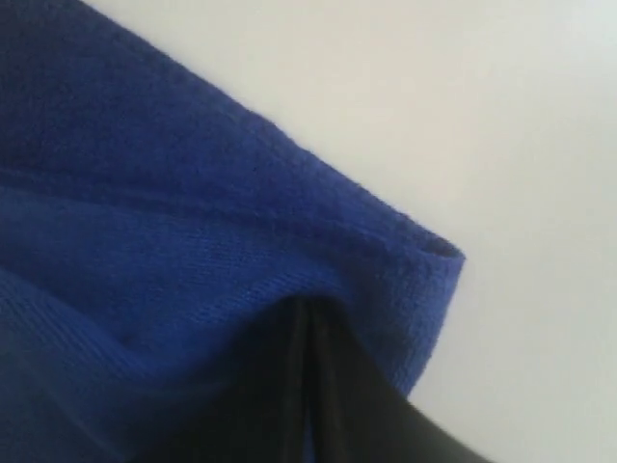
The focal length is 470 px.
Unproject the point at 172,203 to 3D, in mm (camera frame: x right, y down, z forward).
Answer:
(-34, -2, 118)

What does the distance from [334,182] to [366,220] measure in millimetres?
13

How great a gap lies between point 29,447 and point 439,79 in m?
0.139

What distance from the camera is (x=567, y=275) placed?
0.122 metres

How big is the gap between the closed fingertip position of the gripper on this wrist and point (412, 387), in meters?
0.031

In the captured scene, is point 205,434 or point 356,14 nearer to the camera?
point 205,434

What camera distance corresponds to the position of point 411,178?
0.393ft

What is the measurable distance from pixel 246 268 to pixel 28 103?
65mm

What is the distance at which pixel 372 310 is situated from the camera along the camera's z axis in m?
0.120

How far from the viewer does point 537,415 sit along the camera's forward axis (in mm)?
126

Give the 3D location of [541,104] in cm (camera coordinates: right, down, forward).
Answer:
(5.7, -2.6, 11.8)

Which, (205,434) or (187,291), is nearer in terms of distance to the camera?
(205,434)

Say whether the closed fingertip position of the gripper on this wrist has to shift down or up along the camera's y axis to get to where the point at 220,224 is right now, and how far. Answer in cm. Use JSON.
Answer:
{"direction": "up", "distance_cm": 2.9}

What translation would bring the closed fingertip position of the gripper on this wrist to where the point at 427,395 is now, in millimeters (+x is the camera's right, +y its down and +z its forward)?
(32, 16, 5)

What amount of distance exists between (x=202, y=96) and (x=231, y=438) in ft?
0.273

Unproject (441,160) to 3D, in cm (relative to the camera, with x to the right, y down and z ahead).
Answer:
(3.3, -1.3, 11.9)

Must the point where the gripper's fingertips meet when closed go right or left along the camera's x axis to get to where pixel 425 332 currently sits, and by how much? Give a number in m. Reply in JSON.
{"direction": "right", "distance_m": 0.030}

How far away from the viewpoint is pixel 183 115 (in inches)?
4.69

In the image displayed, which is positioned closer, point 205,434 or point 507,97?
point 205,434

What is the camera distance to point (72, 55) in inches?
4.57

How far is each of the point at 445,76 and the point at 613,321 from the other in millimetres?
76

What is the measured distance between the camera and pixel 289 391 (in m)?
0.077

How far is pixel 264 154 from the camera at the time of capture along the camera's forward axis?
12.0cm

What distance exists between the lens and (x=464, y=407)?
126mm
